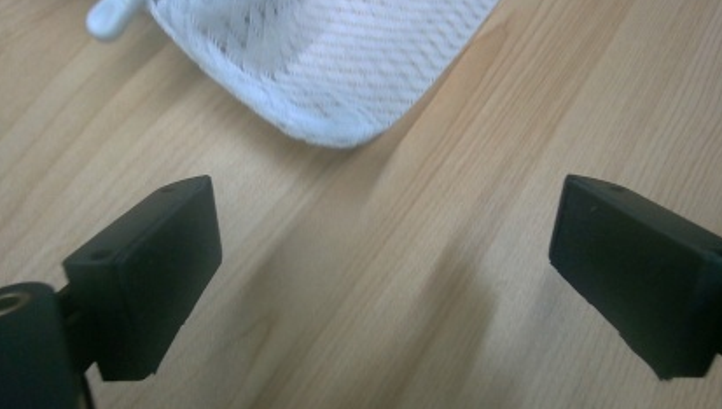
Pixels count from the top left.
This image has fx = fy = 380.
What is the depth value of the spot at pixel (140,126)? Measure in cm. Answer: About 12.8 cm
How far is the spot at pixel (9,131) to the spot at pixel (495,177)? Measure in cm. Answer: About 16.3 cm
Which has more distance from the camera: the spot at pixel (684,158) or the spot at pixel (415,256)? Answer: The spot at pixel (684,158)
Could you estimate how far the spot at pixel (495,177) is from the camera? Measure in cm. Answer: About 13.2 cm
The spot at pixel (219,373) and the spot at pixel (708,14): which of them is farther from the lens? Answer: The spot at pixel (708,14)
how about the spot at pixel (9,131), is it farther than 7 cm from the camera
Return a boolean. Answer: True
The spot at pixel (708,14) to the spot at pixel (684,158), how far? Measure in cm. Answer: About 8.0 cm
